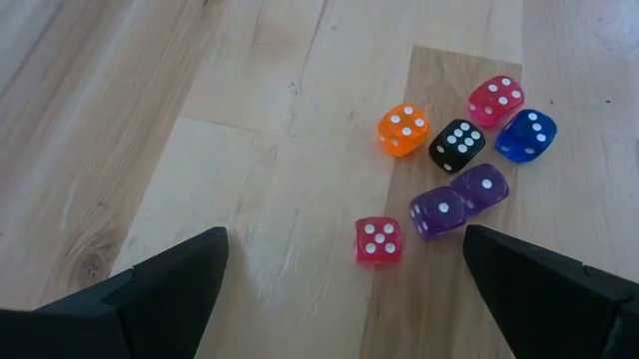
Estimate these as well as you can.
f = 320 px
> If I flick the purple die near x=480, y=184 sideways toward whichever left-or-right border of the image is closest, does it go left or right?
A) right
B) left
A)
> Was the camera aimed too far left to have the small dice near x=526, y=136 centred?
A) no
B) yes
B)
